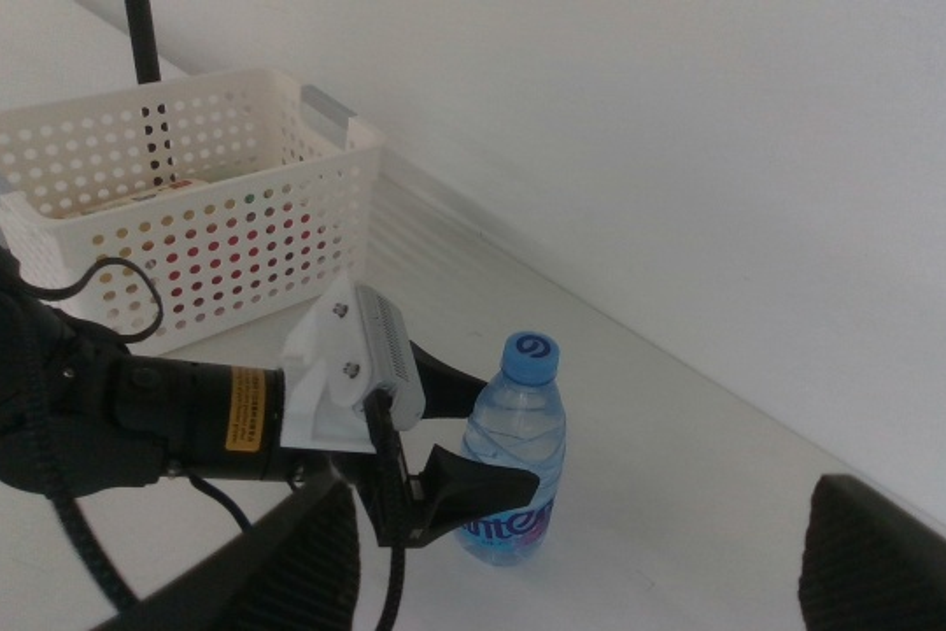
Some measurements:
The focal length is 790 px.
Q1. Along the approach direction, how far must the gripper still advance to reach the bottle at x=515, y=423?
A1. 29 centimeters.

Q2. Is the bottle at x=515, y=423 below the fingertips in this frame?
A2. No.

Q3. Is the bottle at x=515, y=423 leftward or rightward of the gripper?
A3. Left.

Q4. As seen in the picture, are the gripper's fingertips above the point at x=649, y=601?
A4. Yes.

